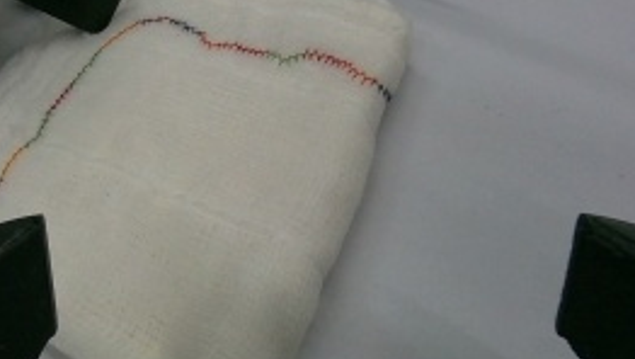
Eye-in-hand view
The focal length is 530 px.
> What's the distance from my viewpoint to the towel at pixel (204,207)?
Close to 13.5 cm.
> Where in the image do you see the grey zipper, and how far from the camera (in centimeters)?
I can't see the grey zipper here.
